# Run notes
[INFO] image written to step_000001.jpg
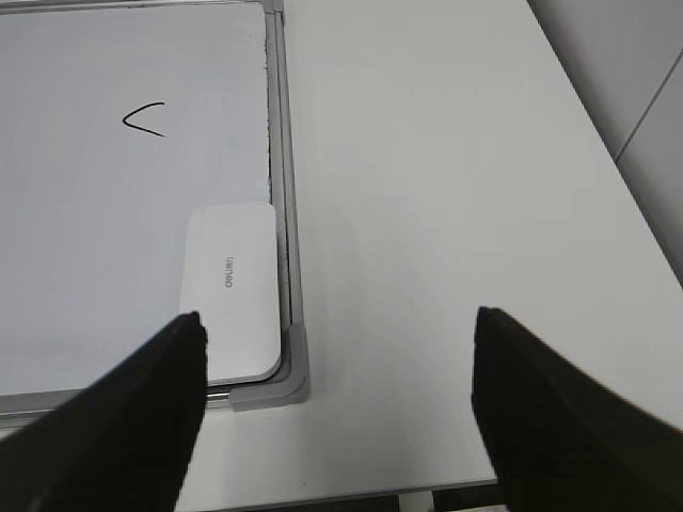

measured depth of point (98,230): 387 mm
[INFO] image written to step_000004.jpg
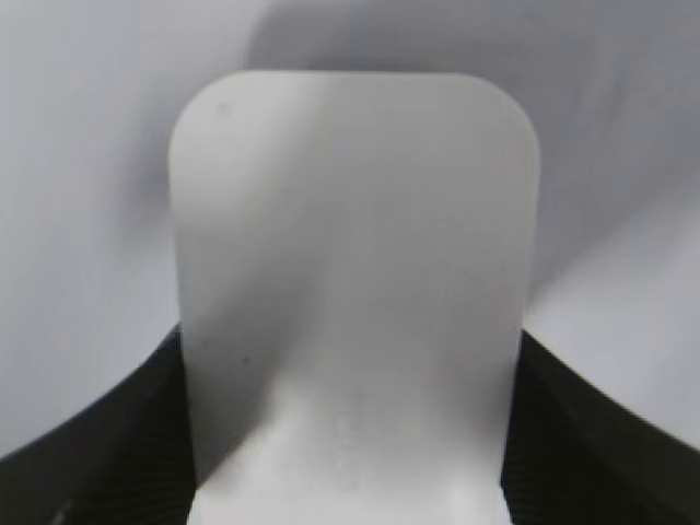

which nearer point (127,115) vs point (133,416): point (133,416)
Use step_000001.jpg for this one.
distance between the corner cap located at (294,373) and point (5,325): 193 mm
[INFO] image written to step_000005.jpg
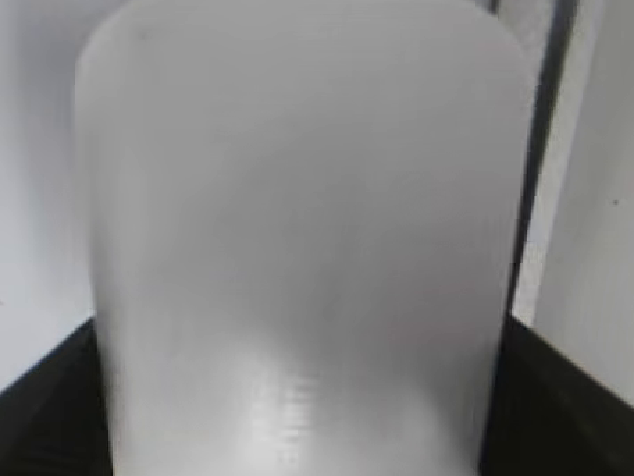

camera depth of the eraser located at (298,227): 90 mm
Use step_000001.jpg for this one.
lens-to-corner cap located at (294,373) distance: 314 mm
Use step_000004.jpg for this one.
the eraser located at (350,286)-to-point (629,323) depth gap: 63 mm
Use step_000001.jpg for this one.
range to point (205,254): 354 mm
